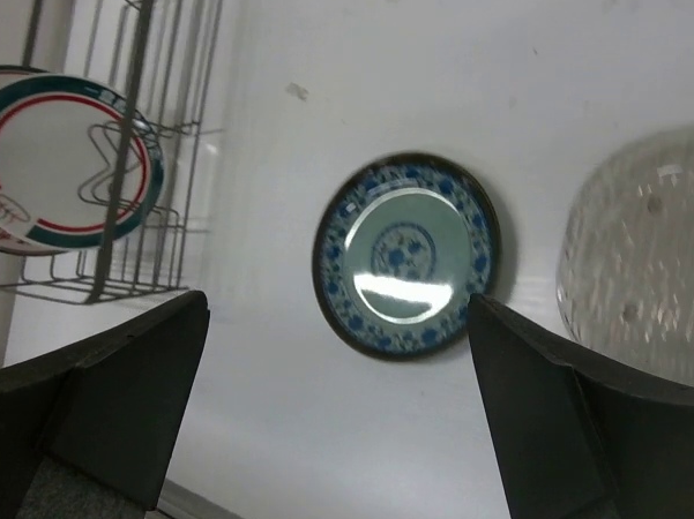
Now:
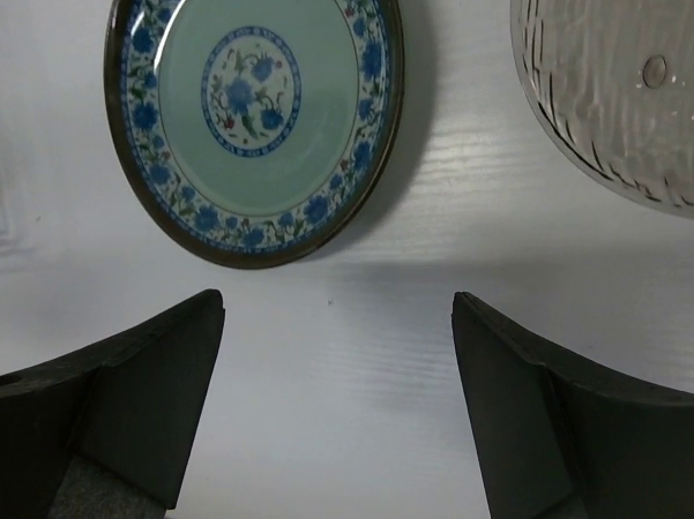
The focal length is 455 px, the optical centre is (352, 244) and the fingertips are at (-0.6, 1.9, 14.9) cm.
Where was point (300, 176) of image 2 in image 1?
[423, 313]
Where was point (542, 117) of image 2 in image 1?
[565, 321]
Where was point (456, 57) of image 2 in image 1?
[524, 279]
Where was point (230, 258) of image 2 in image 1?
[367, 351]
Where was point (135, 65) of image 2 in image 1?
[336, 223]
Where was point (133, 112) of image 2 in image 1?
[326, 248]
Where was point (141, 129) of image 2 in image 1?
[328, 258]
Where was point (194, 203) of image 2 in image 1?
[350, 311]
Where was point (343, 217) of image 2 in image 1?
[445, 344]
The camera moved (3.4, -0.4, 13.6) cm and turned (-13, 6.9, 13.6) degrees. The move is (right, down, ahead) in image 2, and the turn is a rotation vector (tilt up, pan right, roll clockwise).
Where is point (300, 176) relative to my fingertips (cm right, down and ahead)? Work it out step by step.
Match in image 1: (423, 313)
Lens distortion: small
Without the rotation = (423, 313) rotated by (13, -6.9, -13.6) degrees = (370, 198)
Shift in x = 370 - 300 = 70 px
Pixels from centre = 370 - 352 = 18 px
Depth = (focal length * move right - pixels from centre * move ahead) / shift = (455 * 3.4 - 18 * 13.6) / 70 = (1547 - 244.8) / 70 = 1302.2 / 70 = 18.6 cm
Right of the camera = (x - centre x) * depth / focal length = (300 - 352) * 18.6 / 455 = -2.1 cm
Down from the camera = (y - centre y) * depth / focal length = (176 - 244) * 18.6 / 455 = -2.8 cm
Offset = (right, down, depth) - fingertips = (-2.1, -2.8, 18.6) - (-0.6, 1.9, 14.9) = (-1.5, -4.7, 3.7) cm
If I closed now, would that point be between the fingertips? no
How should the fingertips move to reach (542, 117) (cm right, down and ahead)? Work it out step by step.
Match in image 1: (565, 321)
Lens distortion: small
Without the rotation = (565, 321) rotated by (13, -6.9, -13.6) degrees = (501, 173)
Shift in y = 173 - 117 = 56 px
Pixels from centre = 173 - 244 = -71 px
Depth = (focal length * move down - pixels from centre * move ahead) / shift = (455 * (-0.4) - (-71) * 13.6) / 56 = (-182 - (-965.6)) / 56 = 783.6 / 56 = 14.0 cm
Right of the camera = (x - centre x) * depth / focal length = (542 - 352) * 14.0 / 455 = 5.8 cm
Down from the camera = (y - centre y) * depth / focal length = (117 - 244) * 14.0 / 455 = -3.9 cm
Offset = (right, down, depth) - fingertips = (5.8, -3.9, 14.0) - (-0.6, 1.9, 14.9) = (6.4, -5.8, -0.9) cm
If I closed now, would that point be between the fingertips? no
